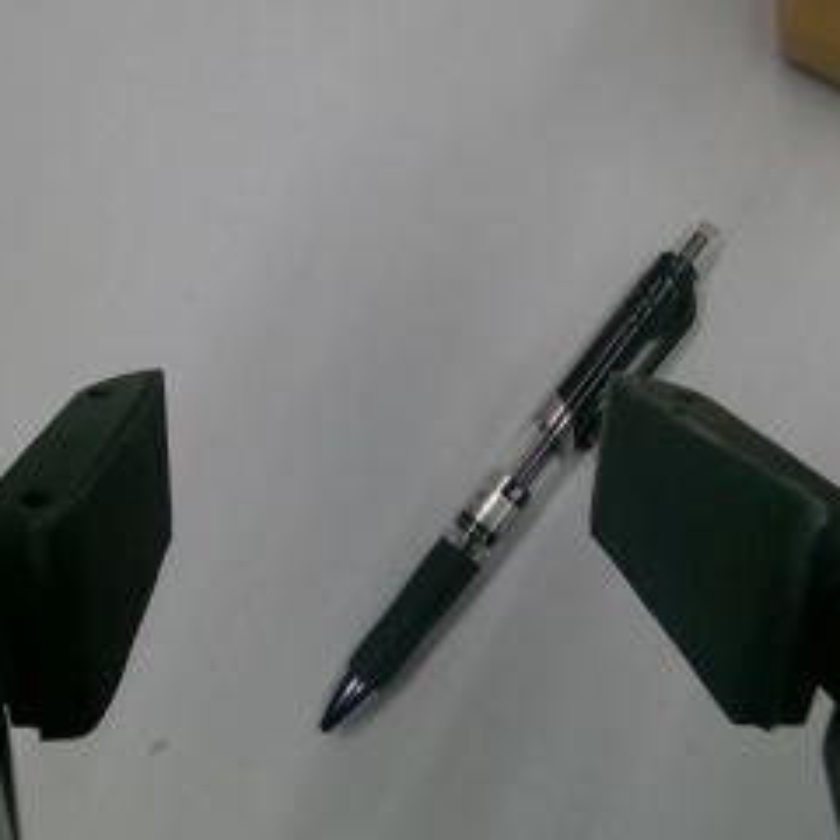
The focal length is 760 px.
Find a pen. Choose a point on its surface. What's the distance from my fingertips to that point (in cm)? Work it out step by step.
Where the fingertips would meet: at (401, 471), depth ≈ 11.4 cm
Pen: at (649, 323), depth ≈ 17.9 cm
Forward = object depth - fingertip depth = 17.9 - 11.4 = 6.5 cm
Right of the fingertips ≈ 6.4 cm
Down from the fingertips ≈ -3.0 cm
Total distance = √(forward² + right² + down²) = √(6.5² + 6.4² + (-3.0)²) = 9.6 cm
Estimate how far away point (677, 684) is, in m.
0.168
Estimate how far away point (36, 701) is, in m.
0.077
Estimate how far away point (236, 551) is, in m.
0.203
